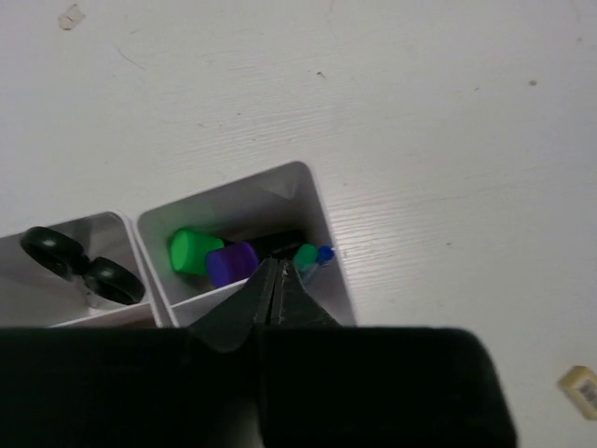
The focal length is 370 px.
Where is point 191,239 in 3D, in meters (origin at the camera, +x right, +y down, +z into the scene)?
(-0.059, 0.007, 0.218)

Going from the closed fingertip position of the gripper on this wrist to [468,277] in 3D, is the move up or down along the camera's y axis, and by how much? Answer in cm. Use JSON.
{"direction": "down", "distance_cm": 2.6}

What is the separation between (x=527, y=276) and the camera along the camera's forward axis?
30.7 centimetres

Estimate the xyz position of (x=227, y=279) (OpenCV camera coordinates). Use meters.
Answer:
(-0.038, 0.030, 0.214)

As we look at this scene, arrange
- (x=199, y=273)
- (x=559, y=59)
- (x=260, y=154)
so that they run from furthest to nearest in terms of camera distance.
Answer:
(x=559, y=59) > (x=260, y=154) > (x=199, y=273)

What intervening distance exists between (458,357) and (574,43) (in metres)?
0.467

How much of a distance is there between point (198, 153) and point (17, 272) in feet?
0.562

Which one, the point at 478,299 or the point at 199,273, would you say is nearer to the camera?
the point at 199,273

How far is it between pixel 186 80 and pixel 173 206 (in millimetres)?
217

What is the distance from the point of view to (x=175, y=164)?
33.5cm

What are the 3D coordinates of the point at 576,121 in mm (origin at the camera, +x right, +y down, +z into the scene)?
(268, -100, 341)

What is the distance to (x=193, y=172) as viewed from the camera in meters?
0.333

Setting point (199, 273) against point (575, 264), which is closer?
point (199, 273)

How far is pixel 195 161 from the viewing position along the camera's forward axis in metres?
0.335

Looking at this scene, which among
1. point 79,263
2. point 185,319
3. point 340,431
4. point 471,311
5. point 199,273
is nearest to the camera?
point 340,431

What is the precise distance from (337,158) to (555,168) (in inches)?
7.85

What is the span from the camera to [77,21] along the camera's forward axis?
374 millimetres

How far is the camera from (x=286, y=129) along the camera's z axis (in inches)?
13.47

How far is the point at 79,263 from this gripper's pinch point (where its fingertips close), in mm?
103

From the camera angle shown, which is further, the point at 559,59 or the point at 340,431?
the point at 559,59

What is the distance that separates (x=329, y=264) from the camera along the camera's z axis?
20.8 cm

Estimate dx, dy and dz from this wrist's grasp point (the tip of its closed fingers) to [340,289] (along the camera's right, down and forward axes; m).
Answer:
(0.034, 0.019, 0.059)

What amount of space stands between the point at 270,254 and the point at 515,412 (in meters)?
0.229

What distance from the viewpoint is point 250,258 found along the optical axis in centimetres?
23.3

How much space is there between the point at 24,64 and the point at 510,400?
21.11 inches

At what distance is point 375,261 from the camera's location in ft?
1.022

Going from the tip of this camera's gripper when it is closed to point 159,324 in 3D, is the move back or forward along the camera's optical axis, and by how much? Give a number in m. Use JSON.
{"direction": "forward", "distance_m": 0.045}
